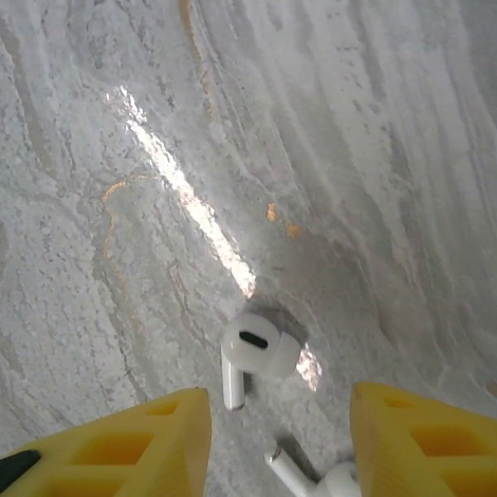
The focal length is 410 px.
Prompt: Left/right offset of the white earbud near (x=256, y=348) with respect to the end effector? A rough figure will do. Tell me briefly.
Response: Best guess: 7mm to the left.

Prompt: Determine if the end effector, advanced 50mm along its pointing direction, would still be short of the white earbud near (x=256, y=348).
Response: no

